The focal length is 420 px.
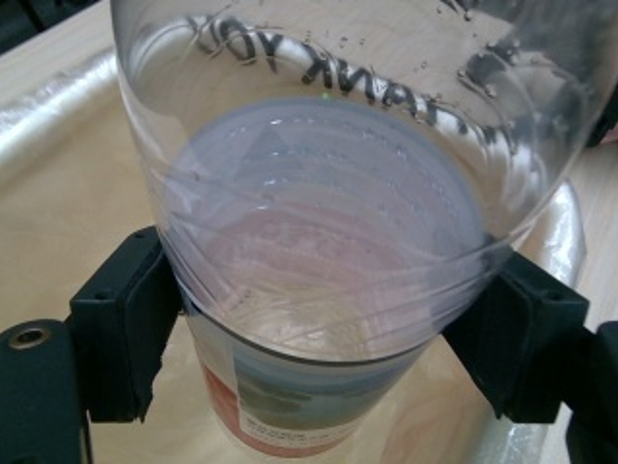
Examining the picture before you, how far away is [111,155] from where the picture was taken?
16.1cm

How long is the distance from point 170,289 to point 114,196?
0.106 meters

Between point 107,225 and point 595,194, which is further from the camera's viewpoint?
point 595,194

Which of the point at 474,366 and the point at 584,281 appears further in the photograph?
the point at 584,281

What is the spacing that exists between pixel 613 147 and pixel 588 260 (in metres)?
0.121

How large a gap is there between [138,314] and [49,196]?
96 mm

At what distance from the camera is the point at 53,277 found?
6.24 inches

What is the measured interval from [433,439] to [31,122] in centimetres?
22.7

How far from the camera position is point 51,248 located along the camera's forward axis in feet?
0.500

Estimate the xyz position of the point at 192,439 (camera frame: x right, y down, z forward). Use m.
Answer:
(-0.059, 0.105, 0.207)

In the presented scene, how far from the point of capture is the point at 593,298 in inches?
10.95

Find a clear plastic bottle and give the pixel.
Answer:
(317, 194)

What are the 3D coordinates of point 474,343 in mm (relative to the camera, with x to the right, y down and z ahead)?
(34, 23, 90)

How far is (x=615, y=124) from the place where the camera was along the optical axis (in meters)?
0.305

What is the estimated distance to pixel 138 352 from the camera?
0.073 metres

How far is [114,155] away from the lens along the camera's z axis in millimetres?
164

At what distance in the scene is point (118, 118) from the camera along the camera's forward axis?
155 millimetres

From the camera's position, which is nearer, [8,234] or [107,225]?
[8,234]
